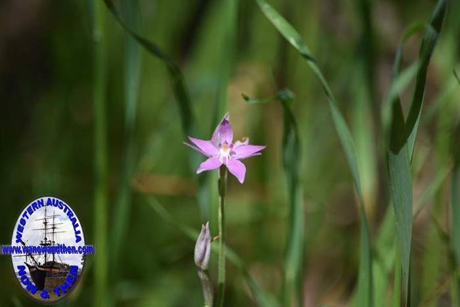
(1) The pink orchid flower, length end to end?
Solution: 1.2 inches
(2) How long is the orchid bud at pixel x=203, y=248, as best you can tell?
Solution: 0.7 inches
